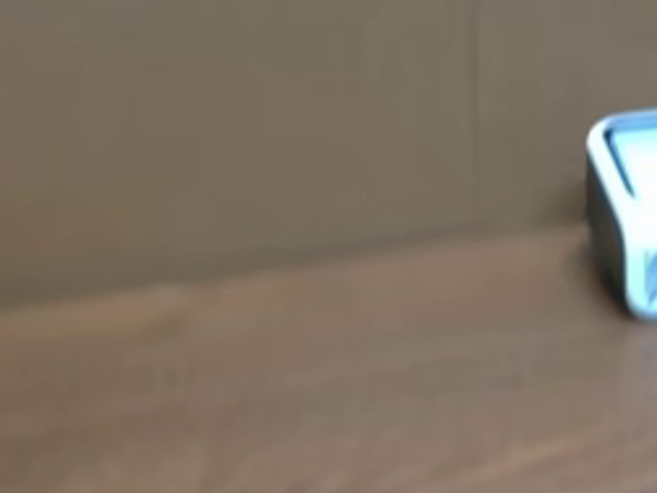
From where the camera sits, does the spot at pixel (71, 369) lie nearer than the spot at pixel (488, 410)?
No
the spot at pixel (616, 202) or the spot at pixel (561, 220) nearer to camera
The spot at pixel (616, 202)
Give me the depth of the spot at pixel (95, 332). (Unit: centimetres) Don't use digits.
Fifty-eight centimetres
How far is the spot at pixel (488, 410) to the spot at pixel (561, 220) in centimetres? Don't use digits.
Twenty-six centimetres
